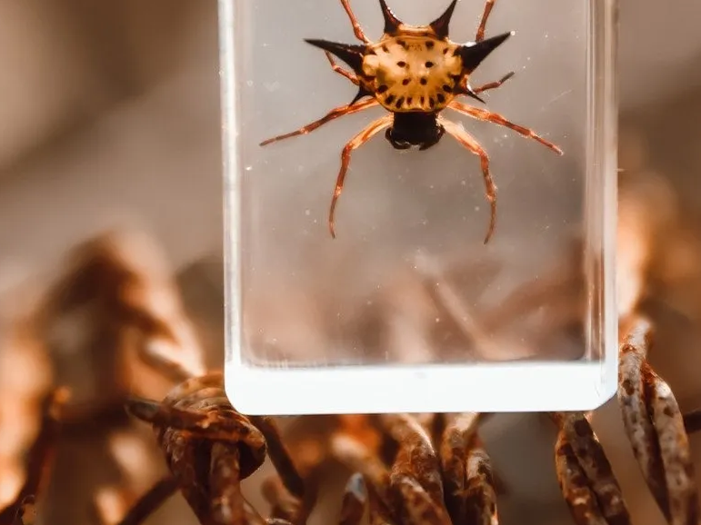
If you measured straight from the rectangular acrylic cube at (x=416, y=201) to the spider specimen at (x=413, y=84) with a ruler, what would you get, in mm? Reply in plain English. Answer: The real-world distance between the rectangular acrylic cube at (x=416, y=201) and the spider specimen at (x=413, y=84) is approximately 9 mm.
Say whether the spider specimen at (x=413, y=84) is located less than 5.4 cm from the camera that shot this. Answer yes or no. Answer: no
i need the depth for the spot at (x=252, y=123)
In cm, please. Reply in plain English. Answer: From where the picture was taken, the spot at (x=252, y=123) is about 13.1 cm away.
